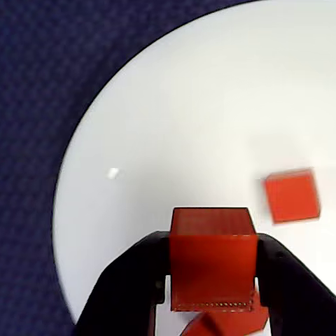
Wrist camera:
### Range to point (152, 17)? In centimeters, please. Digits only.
19.0

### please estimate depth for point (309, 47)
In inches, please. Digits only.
6.5

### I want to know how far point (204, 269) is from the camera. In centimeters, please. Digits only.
10.3

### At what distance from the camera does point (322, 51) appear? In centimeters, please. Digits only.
16.4

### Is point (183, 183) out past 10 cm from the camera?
yep

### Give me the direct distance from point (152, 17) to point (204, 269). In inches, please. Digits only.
5.5

